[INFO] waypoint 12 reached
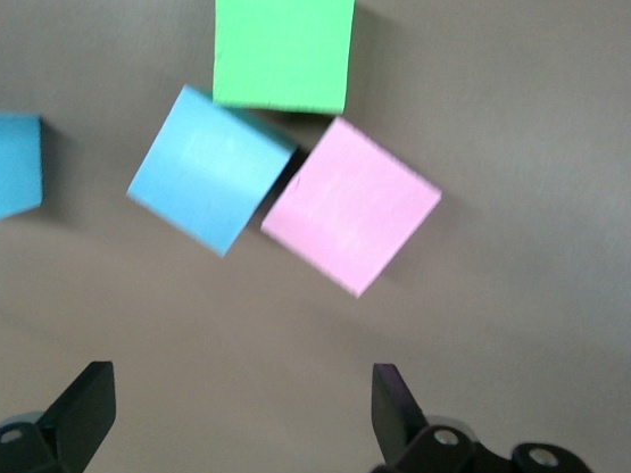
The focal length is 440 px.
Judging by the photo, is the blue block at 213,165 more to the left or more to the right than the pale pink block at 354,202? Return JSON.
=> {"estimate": "left"}
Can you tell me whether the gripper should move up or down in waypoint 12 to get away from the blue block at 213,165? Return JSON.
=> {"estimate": "down"}
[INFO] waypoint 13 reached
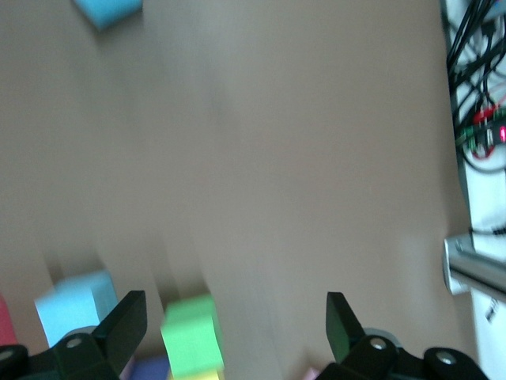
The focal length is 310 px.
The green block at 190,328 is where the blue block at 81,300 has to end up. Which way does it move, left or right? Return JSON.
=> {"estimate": "right"}
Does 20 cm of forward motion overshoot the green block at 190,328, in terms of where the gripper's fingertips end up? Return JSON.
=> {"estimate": true}
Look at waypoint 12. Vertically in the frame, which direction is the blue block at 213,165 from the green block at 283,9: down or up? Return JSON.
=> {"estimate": "down"}
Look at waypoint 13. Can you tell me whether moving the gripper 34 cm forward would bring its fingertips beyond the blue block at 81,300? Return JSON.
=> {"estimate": true}
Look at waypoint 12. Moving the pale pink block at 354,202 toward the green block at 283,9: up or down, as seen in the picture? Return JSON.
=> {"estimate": "up"}
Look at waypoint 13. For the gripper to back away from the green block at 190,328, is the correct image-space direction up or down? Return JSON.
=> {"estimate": "up"}
